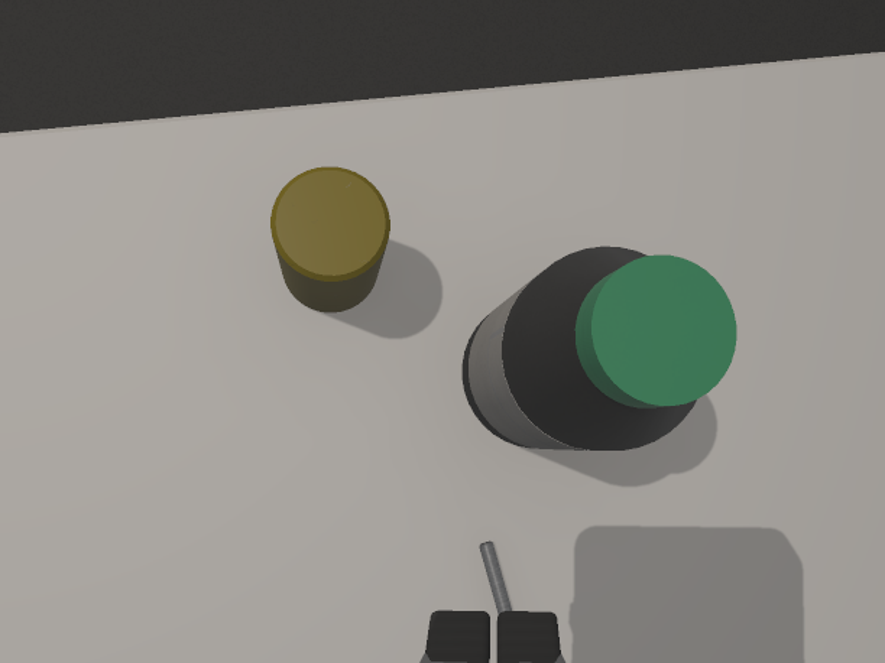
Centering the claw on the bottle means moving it 2.0 centimetres right and 2.0 centimetres up.
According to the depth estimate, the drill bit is 29.5 centimetres from the camera.
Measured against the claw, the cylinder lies left.
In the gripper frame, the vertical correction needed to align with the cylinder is 3.6 centimetres up.
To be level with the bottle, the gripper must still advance 6.9 centimetres.
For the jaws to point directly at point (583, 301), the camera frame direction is up.
